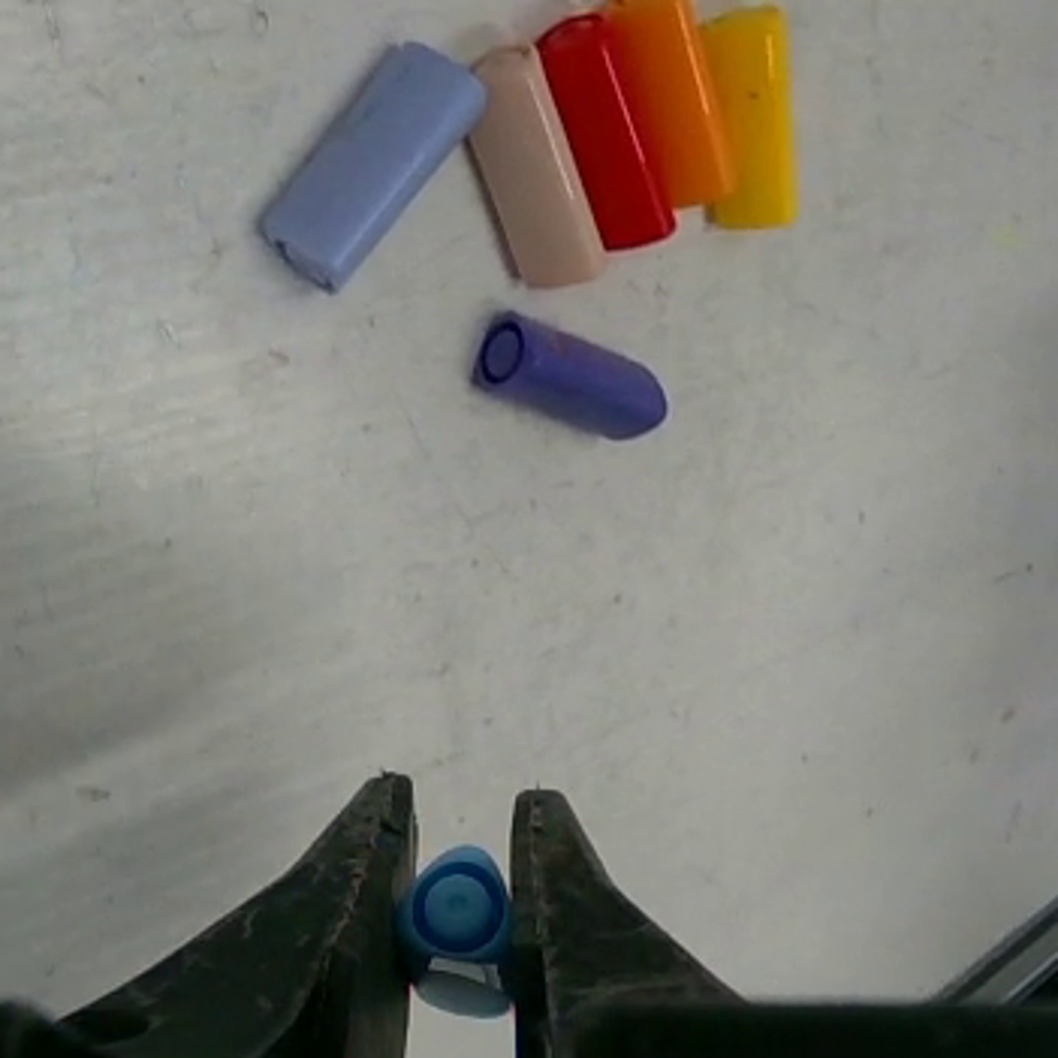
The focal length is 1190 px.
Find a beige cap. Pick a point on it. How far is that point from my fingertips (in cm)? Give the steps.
Where the fingertips would meet: pixel (468, 814), depth ~ 14.9 cm
Beige cap: pixel (522, 155), depth ~ 15.7 cm
Forward = object depth - fingertip depth = 15.7 - 14.9 = 0.8 cm
Right of the fingertips ~ 0.7 cm
Down from the fingertips ~ -8.7 cm
Straight-line distance = sqrt(forward**2 + right**2 + down**2) = sqrt(0.8**2 + 0.7**2 + (-8.7)**2) = 8.8 cm
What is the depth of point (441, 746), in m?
0.20
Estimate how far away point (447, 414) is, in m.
0.17
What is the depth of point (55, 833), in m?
0.16
